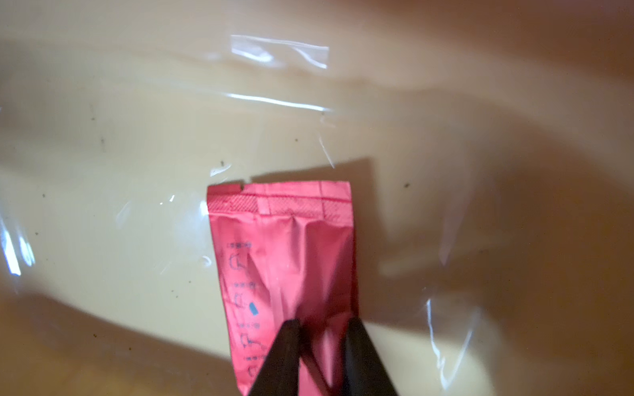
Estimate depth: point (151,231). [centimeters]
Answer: ~11.7 cm
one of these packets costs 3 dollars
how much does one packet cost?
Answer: one packet costs 3 dollars.
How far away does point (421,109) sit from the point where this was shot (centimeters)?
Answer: ~8.4 cm
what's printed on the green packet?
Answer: the packet is pinkish-red, not green; it has small line drawings
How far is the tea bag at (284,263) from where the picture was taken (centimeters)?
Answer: ~8.8 cm
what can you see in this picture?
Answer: a pinkish-red paper packet with small printed drawings lies on a shiny pale surface with dark specks, with dark gripper tips at the bottom edge.
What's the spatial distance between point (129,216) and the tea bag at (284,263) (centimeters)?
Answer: ~7.6 cm
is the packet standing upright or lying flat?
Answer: lying flat
